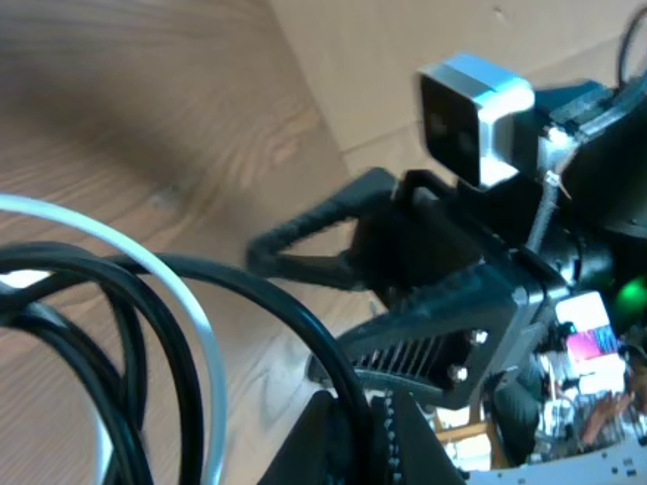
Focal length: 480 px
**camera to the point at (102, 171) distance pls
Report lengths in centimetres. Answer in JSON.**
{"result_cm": 43.6}

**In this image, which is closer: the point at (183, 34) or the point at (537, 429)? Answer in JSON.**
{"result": "point at (183, 34)"}

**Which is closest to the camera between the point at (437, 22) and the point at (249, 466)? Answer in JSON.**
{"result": "point at (249, 466)"}

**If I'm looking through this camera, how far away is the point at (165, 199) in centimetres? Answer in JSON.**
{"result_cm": 49.5}

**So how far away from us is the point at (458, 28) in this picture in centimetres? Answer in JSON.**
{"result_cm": 80.9}

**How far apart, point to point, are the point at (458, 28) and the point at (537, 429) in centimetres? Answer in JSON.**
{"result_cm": 159.3}

